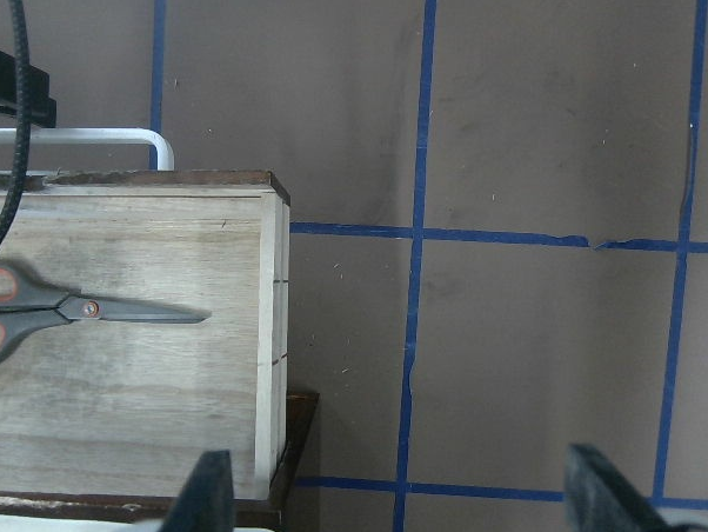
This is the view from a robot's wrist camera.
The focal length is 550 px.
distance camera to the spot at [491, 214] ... 49.4 centimeters
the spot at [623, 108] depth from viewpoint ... 48.2 centimeters
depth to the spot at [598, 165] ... 48.7 centimeters
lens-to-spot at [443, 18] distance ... 48.1 centimeters
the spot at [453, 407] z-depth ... 50.9 centimeters
